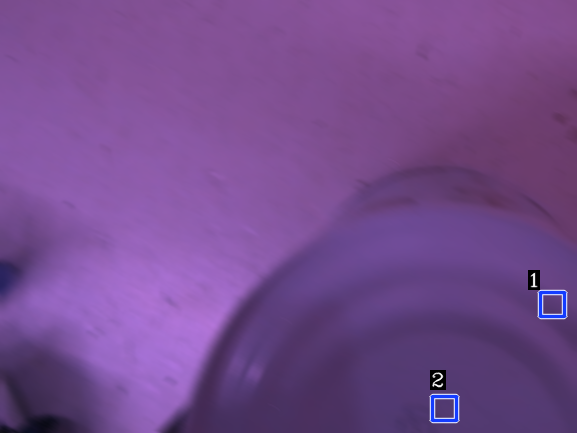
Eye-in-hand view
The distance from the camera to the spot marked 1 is 7.4 cm.
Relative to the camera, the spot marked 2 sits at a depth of 8.3 cm.
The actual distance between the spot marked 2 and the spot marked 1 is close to 2.1 cm.
